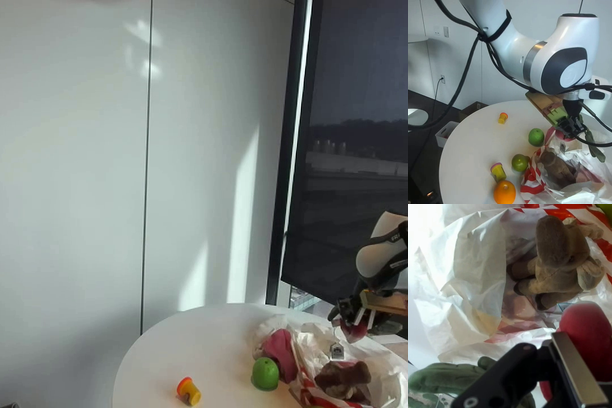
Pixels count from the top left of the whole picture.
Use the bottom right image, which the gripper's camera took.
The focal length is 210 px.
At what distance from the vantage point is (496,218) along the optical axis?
0.27 meters

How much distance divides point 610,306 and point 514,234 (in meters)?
0.18

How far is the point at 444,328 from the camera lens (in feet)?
1.11

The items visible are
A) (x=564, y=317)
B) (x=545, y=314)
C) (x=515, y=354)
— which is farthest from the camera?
(x=545, y=314)

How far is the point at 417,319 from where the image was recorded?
455 millimetres

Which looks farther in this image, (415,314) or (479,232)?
(415,314)

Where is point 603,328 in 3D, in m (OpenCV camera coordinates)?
(0.060, 0.014, 0.126)

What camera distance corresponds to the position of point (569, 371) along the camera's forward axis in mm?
88

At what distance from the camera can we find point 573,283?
26.8cm

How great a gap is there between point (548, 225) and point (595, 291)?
0.13m

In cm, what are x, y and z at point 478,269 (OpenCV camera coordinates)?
(-4.3, -5.1, 30.1)

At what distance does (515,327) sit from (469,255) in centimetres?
17.4

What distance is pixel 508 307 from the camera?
400 mm

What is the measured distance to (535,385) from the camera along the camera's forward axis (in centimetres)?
11.6

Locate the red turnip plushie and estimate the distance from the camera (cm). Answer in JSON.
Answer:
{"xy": [585, 323], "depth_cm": 12.8}

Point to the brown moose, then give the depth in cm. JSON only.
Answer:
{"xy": [560, 261], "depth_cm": 23.0}

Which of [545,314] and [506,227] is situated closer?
[506,227]

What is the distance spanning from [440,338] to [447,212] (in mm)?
186

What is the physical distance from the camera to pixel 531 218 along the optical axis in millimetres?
265
